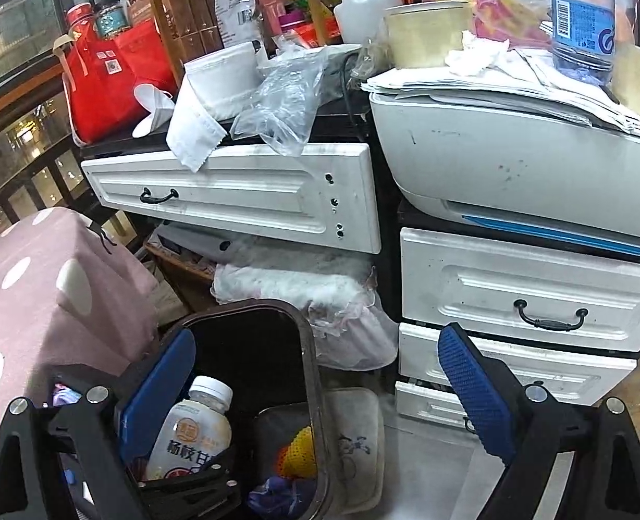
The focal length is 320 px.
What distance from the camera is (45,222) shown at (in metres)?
0.41

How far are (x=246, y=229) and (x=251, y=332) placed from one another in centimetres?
15.3

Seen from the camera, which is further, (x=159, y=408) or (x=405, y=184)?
(x=405, y=184)

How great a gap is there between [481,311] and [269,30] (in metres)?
0.58

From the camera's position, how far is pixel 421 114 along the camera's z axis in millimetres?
227

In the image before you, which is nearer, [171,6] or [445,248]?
[445,248]

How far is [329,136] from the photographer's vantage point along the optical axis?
319mm

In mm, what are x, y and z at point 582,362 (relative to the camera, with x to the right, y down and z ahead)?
(396, 162, 346)

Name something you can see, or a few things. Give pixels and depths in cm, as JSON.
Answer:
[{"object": "white printer", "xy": [551, 164], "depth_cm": 19.7}, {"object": "paper cup", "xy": [427, 34], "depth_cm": 24.0}]

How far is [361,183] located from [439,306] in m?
0.21

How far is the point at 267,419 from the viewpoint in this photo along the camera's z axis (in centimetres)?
57.6

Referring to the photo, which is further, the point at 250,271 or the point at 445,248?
the point at 250,271

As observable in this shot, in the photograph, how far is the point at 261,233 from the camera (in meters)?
0.46

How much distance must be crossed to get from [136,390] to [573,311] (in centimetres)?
45.0

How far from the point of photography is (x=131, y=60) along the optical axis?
499mm

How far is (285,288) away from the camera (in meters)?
0.51

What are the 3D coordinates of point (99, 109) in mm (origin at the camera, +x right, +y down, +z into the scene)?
(-470, -313, 507)

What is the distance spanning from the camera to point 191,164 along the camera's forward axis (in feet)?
1.35
